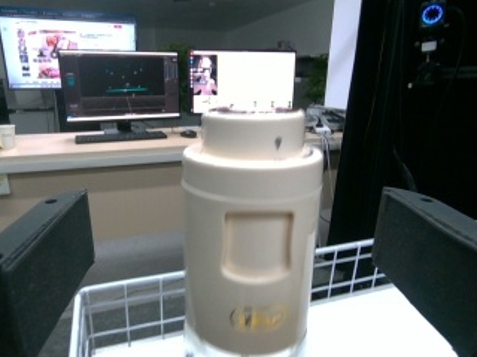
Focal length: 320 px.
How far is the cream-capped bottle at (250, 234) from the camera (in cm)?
9.6
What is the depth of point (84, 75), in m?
1.559
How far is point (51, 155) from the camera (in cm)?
126.3
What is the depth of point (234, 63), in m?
1.746
